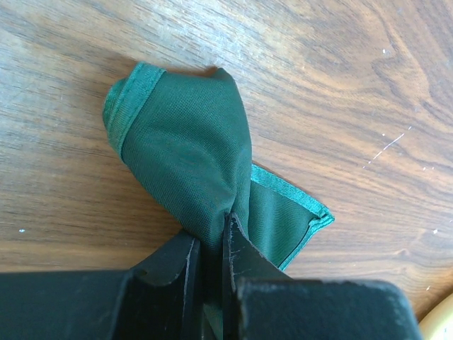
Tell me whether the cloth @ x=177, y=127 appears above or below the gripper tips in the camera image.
Above.
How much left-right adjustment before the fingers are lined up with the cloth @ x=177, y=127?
Left 1.4 cm.
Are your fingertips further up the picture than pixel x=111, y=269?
Yes.
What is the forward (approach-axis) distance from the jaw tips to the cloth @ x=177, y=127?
1.0 cm.
